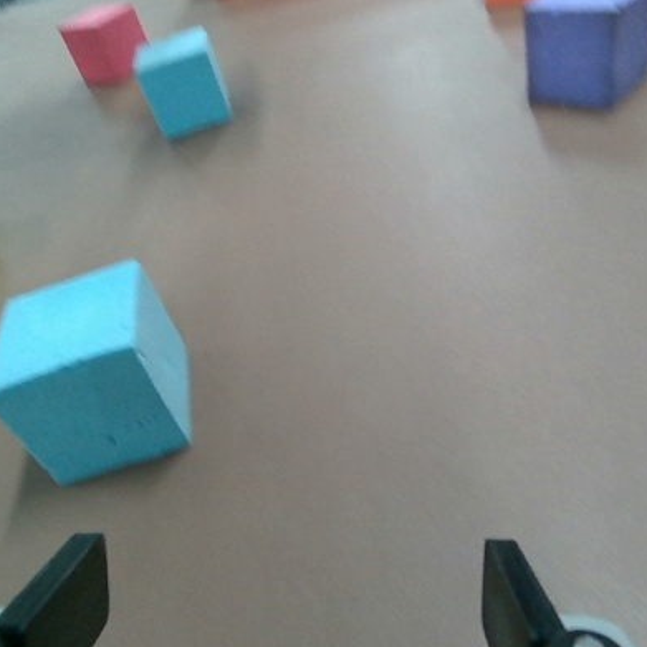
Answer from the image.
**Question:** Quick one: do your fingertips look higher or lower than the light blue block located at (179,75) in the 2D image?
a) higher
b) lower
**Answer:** b

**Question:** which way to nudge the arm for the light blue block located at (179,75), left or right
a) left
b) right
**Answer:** a

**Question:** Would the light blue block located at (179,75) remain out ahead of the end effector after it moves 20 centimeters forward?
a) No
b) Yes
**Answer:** b

